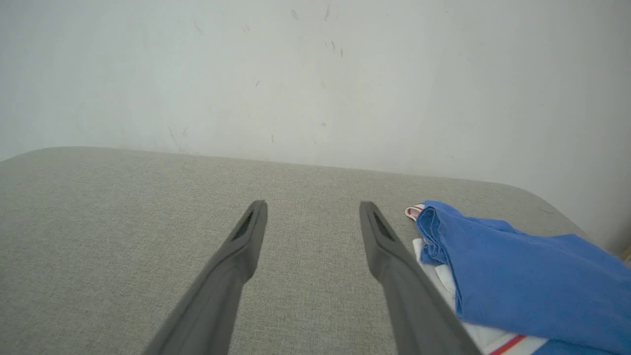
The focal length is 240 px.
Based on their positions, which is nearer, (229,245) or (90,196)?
(229,245)

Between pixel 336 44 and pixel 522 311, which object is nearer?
pixel 522 311

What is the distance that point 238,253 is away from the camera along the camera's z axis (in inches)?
3.04

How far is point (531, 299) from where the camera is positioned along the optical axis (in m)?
0.20

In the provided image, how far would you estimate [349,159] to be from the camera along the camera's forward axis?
61.4 centimetres

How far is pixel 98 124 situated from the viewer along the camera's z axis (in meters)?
0.64

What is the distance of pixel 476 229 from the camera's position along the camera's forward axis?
0.26m

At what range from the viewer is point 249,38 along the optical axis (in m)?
0.49

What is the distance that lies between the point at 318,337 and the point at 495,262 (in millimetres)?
178

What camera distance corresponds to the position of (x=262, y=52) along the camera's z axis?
19.85 inches

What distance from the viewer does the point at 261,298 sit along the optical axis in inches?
8.53

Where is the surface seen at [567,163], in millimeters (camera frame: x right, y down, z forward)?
(598, -30, 548)

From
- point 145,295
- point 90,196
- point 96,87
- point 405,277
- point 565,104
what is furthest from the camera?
point 96,87

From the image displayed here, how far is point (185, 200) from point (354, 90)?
393 millimetres

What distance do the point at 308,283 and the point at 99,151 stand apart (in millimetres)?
513

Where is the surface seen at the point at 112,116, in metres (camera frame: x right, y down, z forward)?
(-0.529, -0.158, 0.625)

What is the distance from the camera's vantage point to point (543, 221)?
0.36m

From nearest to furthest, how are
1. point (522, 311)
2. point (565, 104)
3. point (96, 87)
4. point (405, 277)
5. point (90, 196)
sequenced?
1. point (405, 277)
2. point (522, 311)
3. point (90, 196)
4. point (565, 104)
5. point (96, 87)

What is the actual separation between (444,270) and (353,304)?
0.325 ft

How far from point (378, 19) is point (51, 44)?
74.8 centimetres

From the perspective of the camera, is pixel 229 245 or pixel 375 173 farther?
pixel 375 173

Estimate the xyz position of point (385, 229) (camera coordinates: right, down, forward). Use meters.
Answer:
(0.027, 0.019, 0.090)

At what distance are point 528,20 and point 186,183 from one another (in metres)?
0.66
